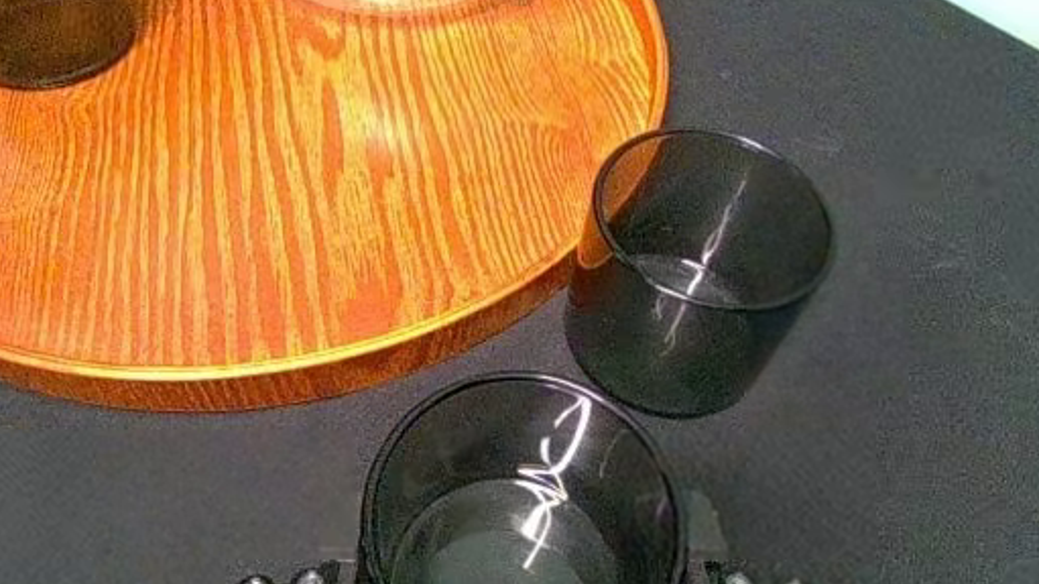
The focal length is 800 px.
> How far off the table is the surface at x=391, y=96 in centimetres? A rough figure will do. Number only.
0
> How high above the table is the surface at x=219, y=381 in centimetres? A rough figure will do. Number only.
2
